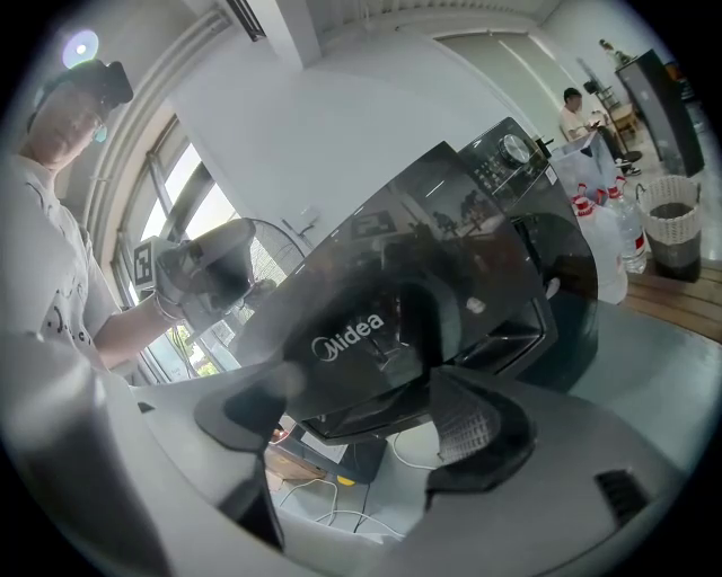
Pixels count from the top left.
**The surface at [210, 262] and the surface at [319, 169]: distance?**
Approximately 105.8 cm

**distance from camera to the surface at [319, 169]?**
Approximately 94.9 cm

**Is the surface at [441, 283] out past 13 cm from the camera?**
No

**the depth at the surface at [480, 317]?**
Approximately 6.3 cm

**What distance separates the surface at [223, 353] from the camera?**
Approximately 160.8 cm

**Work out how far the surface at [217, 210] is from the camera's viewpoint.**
Approximately 136.6 cm

